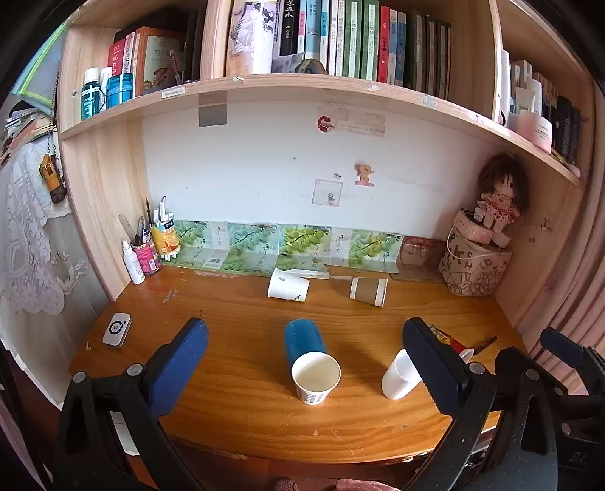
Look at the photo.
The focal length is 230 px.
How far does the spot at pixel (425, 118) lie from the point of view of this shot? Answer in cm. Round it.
The distance from the camera to the spot at pixel (425, 118) is 45 cm.
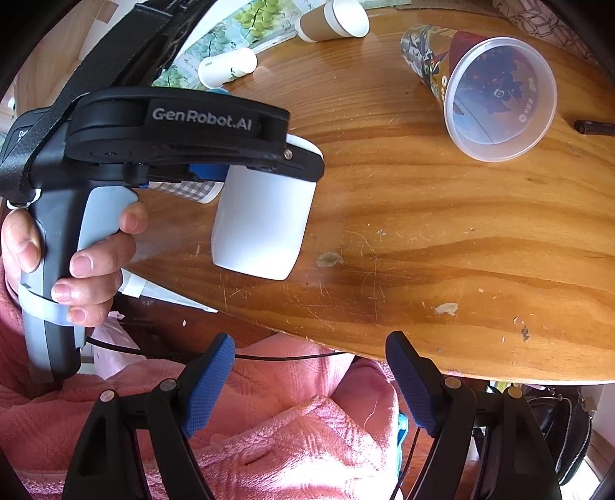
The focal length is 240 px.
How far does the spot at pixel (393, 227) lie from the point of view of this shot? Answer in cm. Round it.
The distance from the camera to the spot at pixel (393, 227) is 14 cm.
